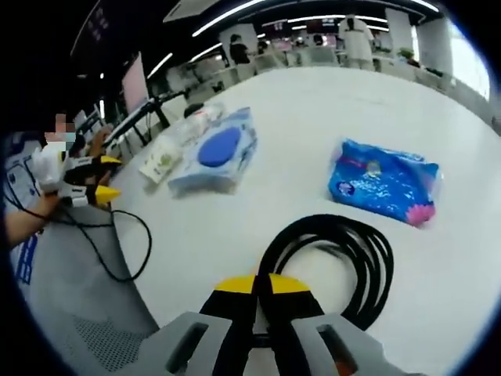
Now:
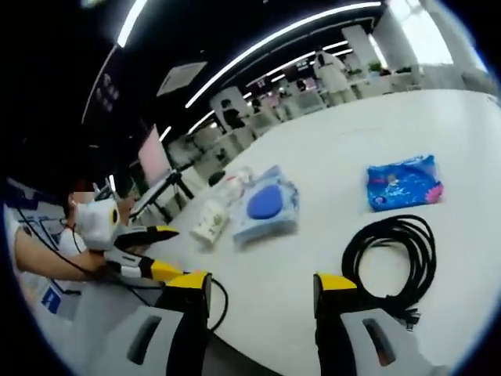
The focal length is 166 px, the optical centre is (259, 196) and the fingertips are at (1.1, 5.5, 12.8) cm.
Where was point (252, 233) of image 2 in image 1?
[188, 182]
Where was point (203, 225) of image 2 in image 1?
[149, 162]
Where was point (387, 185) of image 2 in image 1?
[363, 172]
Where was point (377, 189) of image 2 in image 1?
[348, 173]
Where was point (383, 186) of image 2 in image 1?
[357, 172]
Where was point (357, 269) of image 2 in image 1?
[281, 268]
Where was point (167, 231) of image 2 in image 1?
[111, 162]
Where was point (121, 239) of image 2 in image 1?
[69, 174]
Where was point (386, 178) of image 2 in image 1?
[365, 163]
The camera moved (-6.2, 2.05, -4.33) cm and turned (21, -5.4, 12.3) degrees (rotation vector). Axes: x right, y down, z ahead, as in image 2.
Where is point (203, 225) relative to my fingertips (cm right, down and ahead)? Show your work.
In image 1: (149, 162)
Lens distortion: too large to triangulate
Depth by eye ≈ 30.4 cm
Right of the camera ≈ -10.8 cm
Down from the camera ≈ 5.6 cm
From the fingertips = (right, down, depth) − fingertips = (-10.8, 5.6, 30.4) − (1.1, 5.5, 12.8) = (-11.9, 0.1, 17.6) cm
Between the fingers? no
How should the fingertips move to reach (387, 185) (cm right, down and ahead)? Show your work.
In image 1: (363, 172)
Lens distortion: too large to triangulate
Depth by eye ≈ 19.1 cm
Right of the camera ≈ 18.9 cm
Down from the camera ≈ -1.6 cm
From the fingertips = (right, down, depth) − fingertips = (18.9, -1.6, 19.1) − (1.1, 5.5, 12.8) = (17.8, -7.1, 6.3) cm
Between the fingers? no
